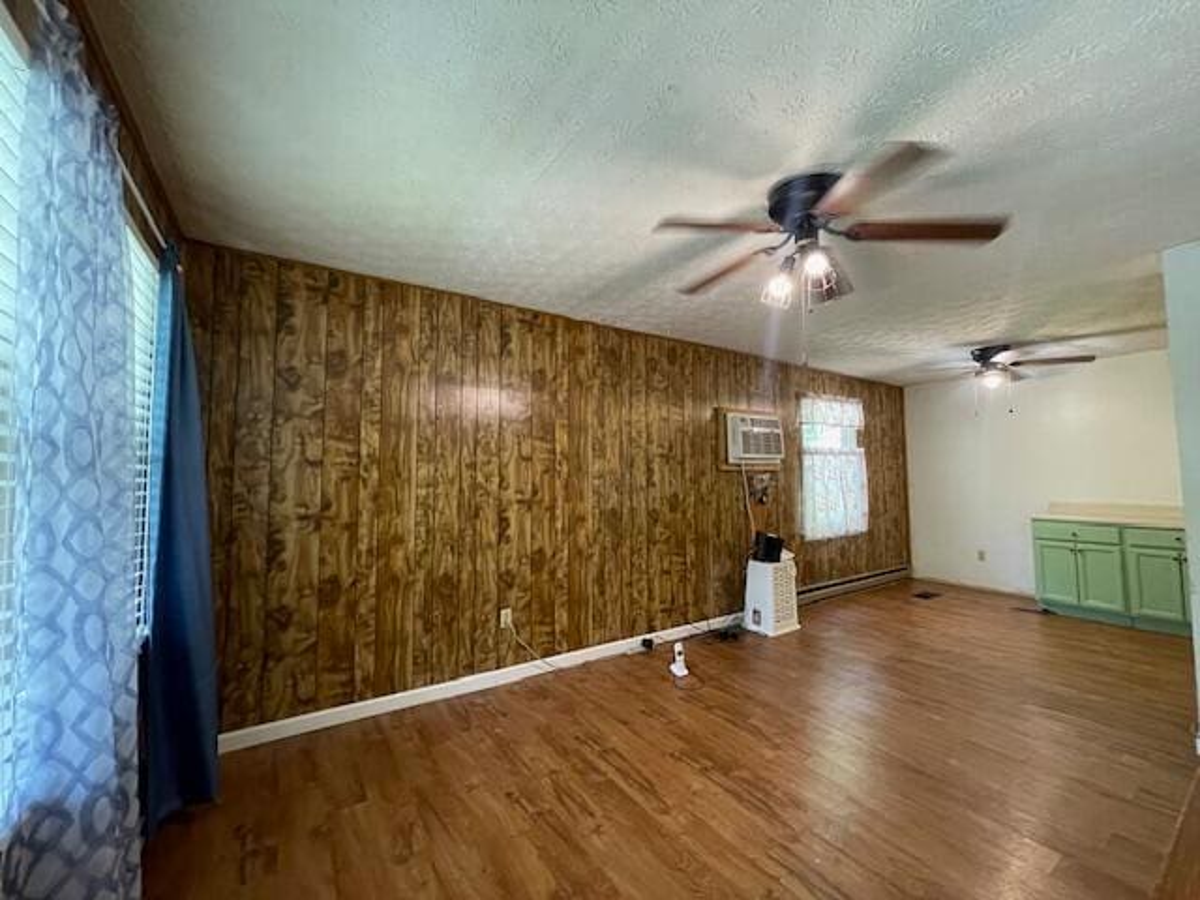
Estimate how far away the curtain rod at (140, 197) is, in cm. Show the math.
Opposite edges: (117, 155), (166, 248)
Real size ≈ 33.2 cm
Size in the image = √((166 − 117)² + (248 − 155)²) = 105 px
Focal length ≈ 480 px
Distance from the camera = focal length × real size ÷ size in the image = 480 × 33.2 ÷ 105 = 151.8 cm
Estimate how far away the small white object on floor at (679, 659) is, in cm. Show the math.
Opposite edges: (674, 642), (682, 678)
Real size ≈ 23.0 cm
Size in the image = √((682 − 674)² + (678 − 642)²) = 37 px
Distance from the camera = focal length × real size ÷ size in the image = 480 × 23.0 ÷ 37 = 298.4 cm
